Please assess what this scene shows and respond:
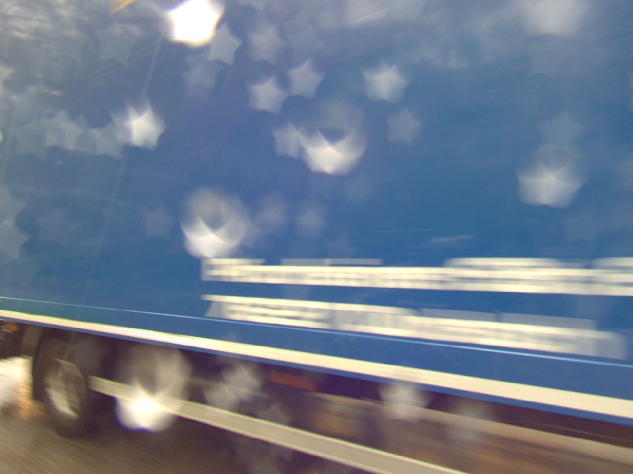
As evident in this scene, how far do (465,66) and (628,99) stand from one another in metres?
0.56

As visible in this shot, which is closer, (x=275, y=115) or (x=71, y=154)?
(x=275, y=115)

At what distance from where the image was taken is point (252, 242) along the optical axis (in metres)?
2.47

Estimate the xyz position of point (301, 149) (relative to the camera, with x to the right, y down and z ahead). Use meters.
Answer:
(-0.07, -0.40, 2.30)

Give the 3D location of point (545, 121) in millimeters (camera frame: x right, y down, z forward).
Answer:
(810, -397, 1771)

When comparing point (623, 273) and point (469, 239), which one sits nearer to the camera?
point (623, 273)

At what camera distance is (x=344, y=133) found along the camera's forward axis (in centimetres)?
216

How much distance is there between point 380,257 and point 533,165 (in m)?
0.66

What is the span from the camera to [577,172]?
1.69 meters

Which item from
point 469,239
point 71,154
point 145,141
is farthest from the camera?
point 71,154

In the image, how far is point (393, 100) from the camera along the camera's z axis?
2.04 meters

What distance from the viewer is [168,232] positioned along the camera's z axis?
115 inches

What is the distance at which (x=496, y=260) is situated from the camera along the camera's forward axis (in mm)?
1865

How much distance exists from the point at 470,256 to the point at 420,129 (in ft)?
1.75

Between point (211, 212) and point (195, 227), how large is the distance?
156 mm

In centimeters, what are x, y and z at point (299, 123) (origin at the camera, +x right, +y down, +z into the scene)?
(-8, -54, 238)

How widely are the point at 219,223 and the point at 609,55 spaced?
6.10ft

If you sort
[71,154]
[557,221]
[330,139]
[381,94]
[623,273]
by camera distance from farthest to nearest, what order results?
[71,154]
[330,139]
[381,94]
[557,221]
[623,273]

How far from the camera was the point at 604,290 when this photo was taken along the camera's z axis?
65.3 inches

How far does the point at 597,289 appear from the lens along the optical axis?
166cm

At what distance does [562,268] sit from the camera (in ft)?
5.70

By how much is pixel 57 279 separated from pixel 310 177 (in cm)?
242

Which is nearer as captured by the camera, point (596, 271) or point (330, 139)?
point (596, 271)
